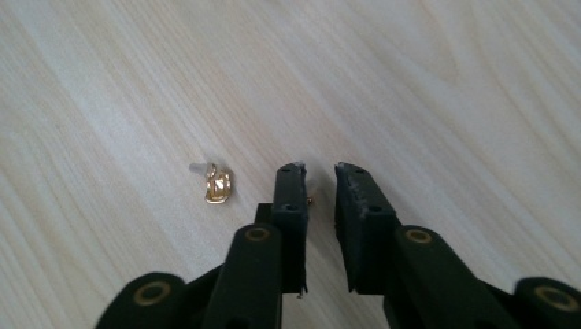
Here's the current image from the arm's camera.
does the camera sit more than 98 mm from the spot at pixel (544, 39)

Yes

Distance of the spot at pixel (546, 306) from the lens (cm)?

5.0 cm

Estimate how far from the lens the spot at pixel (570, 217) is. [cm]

11.6 cm

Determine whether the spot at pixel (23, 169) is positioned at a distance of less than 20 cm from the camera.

Yes

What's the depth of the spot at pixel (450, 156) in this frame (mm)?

119 mm

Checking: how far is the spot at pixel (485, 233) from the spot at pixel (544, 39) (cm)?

8.5 cm

